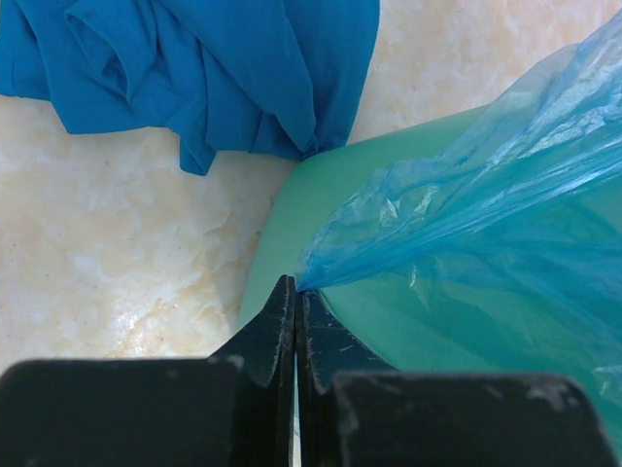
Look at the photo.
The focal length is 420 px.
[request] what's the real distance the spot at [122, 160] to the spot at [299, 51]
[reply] 13.3 cm
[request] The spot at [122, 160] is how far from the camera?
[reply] 26.9 cm
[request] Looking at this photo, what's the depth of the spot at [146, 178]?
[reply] 27.7 cm
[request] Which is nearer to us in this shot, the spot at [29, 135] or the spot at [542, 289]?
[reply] the spot at [542, 289]
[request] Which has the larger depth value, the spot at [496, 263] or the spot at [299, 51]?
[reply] the spot at [299, 51]
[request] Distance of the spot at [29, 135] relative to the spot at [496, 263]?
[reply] 26.5 cm
